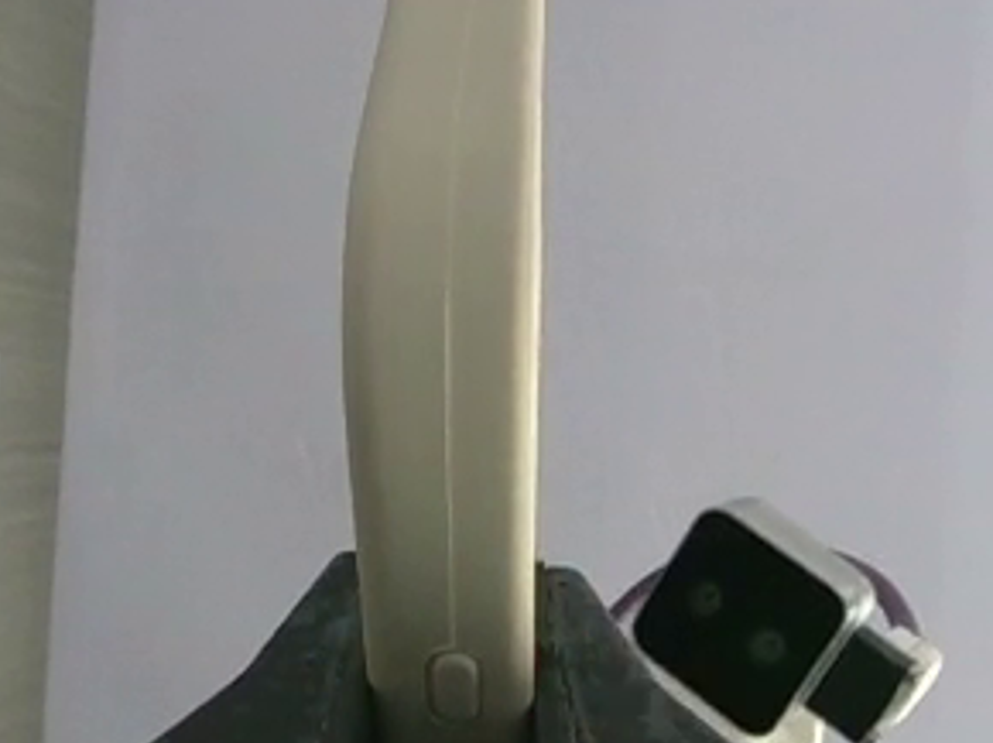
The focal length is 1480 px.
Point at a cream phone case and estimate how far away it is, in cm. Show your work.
Position in the image: (446, 166)
Opposite edges: (356, 545), (531, 548)
Size in the image = sqrt((531 - 356)^2 + (548 - 545)^2) = 175 px
True size ≈ 1.2 cm
Distance = focal length * true size / size in the image = 1480 * 1.2 / 175 = 10.1 cm
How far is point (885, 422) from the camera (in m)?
0.831
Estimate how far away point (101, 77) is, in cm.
85.6
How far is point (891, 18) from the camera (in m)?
0.831
